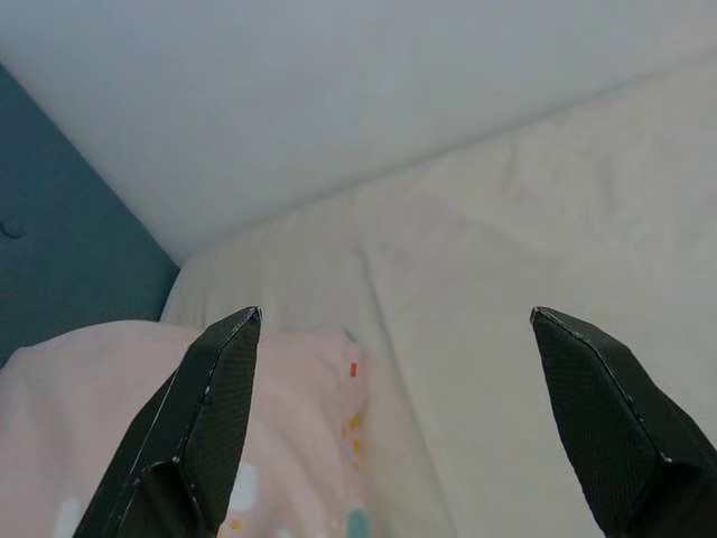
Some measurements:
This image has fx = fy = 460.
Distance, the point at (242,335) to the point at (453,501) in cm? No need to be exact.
36 cm

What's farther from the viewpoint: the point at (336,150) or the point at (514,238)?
The point at (336,150)

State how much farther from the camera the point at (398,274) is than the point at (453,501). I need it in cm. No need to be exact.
24 cm

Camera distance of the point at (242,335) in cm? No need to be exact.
10 cm

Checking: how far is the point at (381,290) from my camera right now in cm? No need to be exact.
61 cm

